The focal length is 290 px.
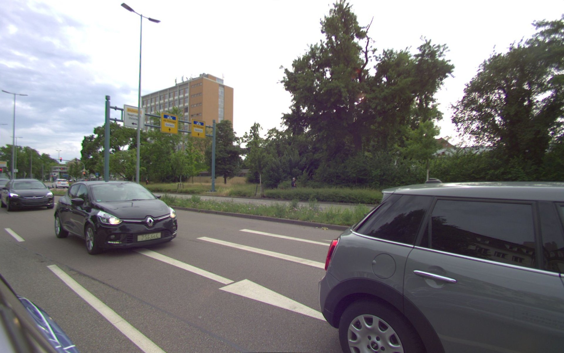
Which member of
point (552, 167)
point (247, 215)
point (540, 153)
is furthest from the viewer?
point (540, 153)

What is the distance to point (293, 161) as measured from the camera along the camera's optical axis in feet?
132

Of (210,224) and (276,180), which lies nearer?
(210,224)

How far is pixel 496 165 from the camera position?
20569 millimetres

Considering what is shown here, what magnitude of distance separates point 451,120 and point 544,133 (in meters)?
7.44

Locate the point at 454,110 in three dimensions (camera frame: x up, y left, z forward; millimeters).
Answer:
(4907, -13780, 22802)

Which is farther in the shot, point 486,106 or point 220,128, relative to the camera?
point 220,128

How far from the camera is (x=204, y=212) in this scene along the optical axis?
1236cm

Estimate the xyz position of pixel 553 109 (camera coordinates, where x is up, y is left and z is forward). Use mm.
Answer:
(4316, -18719, 19888)

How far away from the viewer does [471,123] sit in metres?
21.5

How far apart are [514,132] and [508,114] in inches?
69.4

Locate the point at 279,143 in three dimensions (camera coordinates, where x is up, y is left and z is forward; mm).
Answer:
(4214, -211, 40327)

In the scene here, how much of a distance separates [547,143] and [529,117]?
4.06 meters

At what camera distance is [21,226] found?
944 cm

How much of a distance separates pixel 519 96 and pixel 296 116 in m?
18.1

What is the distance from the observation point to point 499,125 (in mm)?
20893

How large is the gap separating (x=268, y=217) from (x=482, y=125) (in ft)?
61.4

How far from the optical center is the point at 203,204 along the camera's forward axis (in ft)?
47.1

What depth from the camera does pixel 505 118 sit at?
20388 millimetres

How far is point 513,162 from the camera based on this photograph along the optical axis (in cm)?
2000

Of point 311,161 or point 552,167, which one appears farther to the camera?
point 311,161

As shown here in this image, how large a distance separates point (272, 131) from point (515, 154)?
29608 millimetres

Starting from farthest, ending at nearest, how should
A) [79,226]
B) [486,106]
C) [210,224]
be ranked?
[486,106] → [210,224] → [79,226]
